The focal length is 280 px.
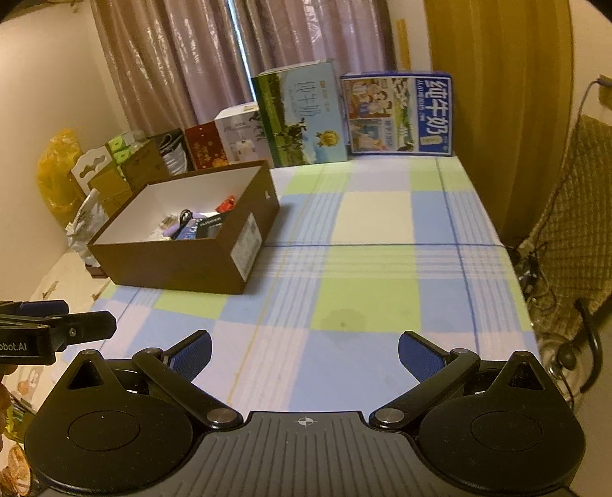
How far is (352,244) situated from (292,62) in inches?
51.77

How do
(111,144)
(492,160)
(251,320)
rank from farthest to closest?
(111,144)
(492,160)
(251,320)

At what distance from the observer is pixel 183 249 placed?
400mm

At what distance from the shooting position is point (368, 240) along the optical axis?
0.490 meters

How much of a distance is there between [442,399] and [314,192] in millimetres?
606

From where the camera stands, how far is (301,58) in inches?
49.15

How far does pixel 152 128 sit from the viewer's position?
5.335 feet

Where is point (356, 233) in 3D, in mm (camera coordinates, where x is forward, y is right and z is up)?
(511, 91, 54)

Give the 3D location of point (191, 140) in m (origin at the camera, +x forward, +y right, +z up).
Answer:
(0.732, -0.336, 0.358)

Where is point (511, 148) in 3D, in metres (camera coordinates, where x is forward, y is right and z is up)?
(0.678, 0.650, 0.364)

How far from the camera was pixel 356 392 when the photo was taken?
0.303m

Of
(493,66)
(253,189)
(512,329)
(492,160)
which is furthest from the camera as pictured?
(492,160)

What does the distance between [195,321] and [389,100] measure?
65.7cm

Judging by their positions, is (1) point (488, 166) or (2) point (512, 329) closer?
(2) point (512, 329)

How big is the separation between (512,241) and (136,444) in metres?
1.227

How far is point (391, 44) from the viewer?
1.125m

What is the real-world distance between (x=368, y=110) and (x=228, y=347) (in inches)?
24.90

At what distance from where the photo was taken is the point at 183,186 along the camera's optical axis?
0.617 metres

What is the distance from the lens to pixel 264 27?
1.133 m

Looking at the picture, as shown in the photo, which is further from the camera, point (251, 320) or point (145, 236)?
point (145, 236)

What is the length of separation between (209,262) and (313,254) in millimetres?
177

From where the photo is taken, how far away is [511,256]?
2.268 feet

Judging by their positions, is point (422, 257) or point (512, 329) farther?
point (422, 257)
